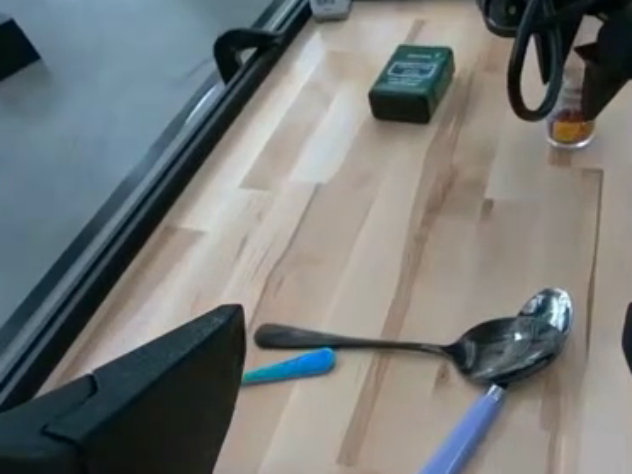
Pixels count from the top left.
> For my lab report, what is the width of the dark green tin near 413,82, in centimetres?
Approximately 7.2 cm.
> Which one's further back, the blue-handled utensil near 291,364 or the dark green tin near 413,82?
The dark green tin.
> Say how far the blue-handled utensil near 291,364 is from the dark green tin near 413,82. Answer in centimetres.
Approximately 27.9 cm.
